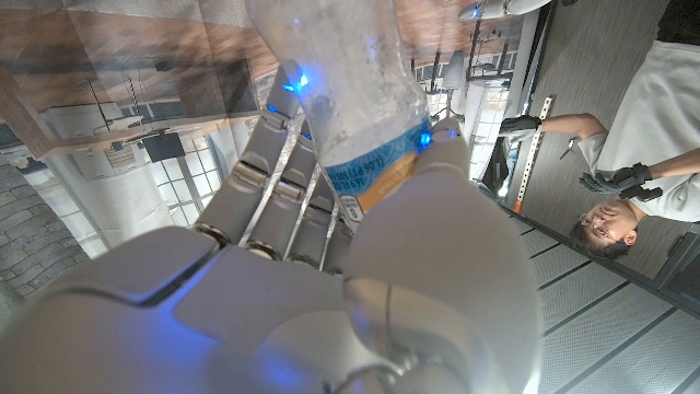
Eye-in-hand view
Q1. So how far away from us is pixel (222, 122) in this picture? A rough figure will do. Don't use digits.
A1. six hundred twenty-nine millimetres

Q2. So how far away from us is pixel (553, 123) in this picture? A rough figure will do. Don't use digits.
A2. one thousand one hundred eighty-eight millimetres

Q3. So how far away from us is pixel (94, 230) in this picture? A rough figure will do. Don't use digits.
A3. six hundred twenty-one millimetres

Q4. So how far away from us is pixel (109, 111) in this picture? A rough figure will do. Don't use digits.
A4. five hundred sixteen millimetres

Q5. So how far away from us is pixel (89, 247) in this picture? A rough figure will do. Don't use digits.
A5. six hundred thirty-two millimetres

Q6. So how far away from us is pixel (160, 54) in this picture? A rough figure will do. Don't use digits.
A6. five hundred twenty-eight millimetres

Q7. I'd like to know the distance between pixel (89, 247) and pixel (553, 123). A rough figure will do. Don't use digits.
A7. one thousand eight hundred thirty-nine millimetres

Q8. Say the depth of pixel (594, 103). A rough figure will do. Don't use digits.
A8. one thousand four hundred sixty-five millimetres

